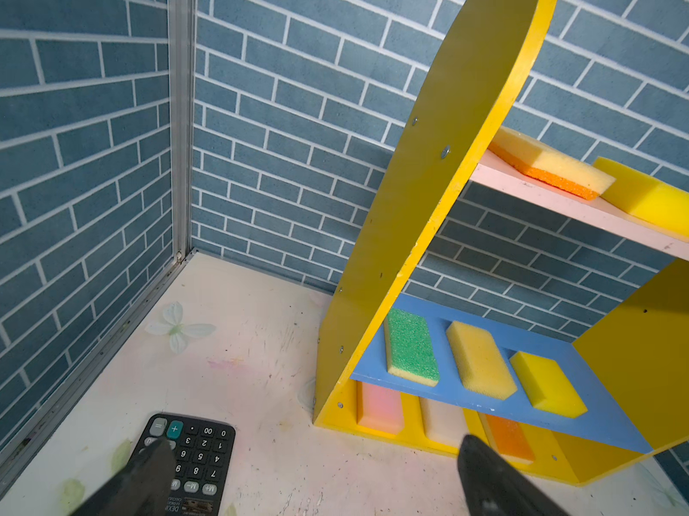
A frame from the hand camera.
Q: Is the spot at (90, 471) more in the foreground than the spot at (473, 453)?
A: No
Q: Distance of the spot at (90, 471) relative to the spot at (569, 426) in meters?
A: 0.658 m
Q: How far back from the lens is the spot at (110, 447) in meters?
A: 0.326 m
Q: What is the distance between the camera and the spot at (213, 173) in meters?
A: 0.611 m
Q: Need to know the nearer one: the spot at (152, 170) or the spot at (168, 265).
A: The spot at (152, 170)
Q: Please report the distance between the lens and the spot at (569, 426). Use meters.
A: 0.453 m
